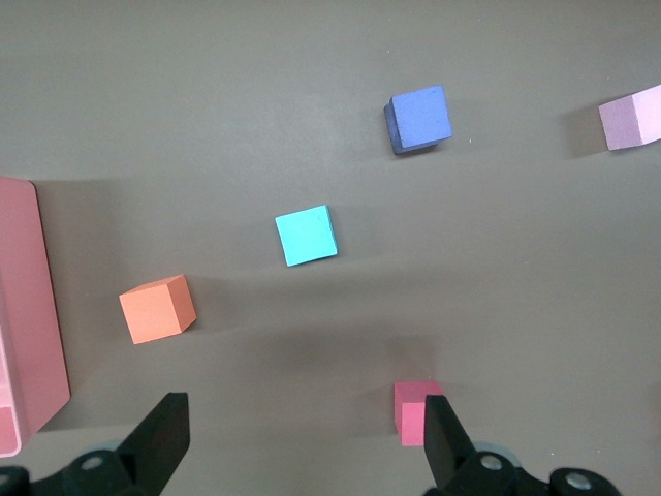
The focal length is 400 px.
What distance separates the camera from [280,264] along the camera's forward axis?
53.3 cm

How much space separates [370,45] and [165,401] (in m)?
0.49

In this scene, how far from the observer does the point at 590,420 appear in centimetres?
57.0

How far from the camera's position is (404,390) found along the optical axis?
538mm

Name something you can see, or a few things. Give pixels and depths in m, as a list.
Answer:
- pink tray (29, 320): 0.476 m

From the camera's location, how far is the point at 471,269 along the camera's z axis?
537 millimetres

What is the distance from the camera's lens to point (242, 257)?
1.741 ft

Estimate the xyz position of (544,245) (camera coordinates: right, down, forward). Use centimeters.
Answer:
(28.3, -1.0, 53.4)

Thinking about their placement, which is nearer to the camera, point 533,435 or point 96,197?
point 96,197

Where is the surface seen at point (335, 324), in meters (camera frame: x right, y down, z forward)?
(0.002, 0.098, 0.545)

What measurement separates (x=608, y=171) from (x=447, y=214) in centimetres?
22.0

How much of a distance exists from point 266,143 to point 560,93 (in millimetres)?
381

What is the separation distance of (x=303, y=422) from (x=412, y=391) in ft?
0.53

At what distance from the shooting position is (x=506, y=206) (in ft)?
1.73

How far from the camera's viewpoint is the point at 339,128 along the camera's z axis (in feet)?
1.67

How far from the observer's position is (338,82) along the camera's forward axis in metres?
0.50

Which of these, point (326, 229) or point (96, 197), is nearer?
point (326, 229)

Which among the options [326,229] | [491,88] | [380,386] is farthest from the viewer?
[380,386]
